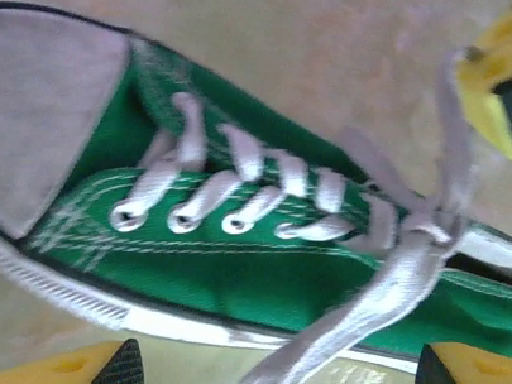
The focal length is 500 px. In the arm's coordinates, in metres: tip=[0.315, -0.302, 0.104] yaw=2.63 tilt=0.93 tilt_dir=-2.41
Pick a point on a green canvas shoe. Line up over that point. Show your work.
Green canvas shoe: at (250, 234)
Spot straight below the gripper: (187, 344)
Error right in the image ≈ 0.013 m
Error up in the image ≈ 0.034 m
Image right, in the arm's axes = (cos(yaw), sin(yaw)) = (cos(2.63), sin(2.63)) = (-0.872, 0.490)
Image up, in the arm's axes = (-sin(yaw), cos(yaw)) = (-0.490, -0.872)
Move = error right × image right + error up × image up = 0.013 × (-0.872, 0.490) + 0.034 × (-0.490, -0.872) = (-0.028, -0.023) m
Target = tip + move = (0.315, -0.302) + (-0.028, -0.023) = (0.287, -0.325) m
Distance to move = √((-0.028)² + (-0.023)²) = 0.036 m
Lined up to begin with (within 0.02 m)? 0.036 ≥ 0.02, so no
